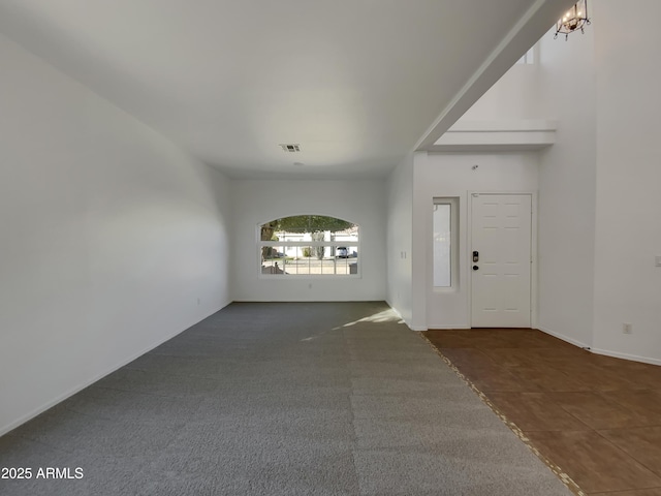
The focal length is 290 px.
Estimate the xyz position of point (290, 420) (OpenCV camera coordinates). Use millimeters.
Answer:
(-283, 1222, 2096)

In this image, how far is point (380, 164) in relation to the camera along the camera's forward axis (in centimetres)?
508

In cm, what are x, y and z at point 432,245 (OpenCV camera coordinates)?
(146, -4, 424)

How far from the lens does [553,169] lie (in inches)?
158

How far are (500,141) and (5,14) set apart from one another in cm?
476

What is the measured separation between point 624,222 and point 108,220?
5391mm

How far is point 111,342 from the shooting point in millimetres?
2887

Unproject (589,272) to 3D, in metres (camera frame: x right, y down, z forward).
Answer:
(3.05, 0.29, 3.48)

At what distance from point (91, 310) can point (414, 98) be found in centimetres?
351

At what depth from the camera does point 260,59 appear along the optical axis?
2135 mm

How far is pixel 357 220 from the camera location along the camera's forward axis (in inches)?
250

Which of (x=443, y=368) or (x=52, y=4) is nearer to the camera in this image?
(x=52, y=4)

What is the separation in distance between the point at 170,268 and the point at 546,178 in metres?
5.30

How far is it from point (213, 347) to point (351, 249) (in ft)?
12.1

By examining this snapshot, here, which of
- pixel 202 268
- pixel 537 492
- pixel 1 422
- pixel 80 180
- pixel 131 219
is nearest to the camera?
pixel 537 492

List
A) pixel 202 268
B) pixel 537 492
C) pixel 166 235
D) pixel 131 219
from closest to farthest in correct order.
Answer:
pixel 537 492 < pixel 131 219 < pixel 166 235 < pixel 202 268

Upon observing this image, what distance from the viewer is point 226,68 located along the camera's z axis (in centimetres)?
225

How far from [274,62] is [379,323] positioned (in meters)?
3.69

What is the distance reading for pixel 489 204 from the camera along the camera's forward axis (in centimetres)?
430

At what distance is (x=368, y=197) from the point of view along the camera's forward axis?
6352 millimetres

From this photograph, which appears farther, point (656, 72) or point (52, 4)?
point (656, 72)

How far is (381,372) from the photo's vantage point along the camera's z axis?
113 inches

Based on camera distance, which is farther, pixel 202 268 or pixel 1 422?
pixel 202 268
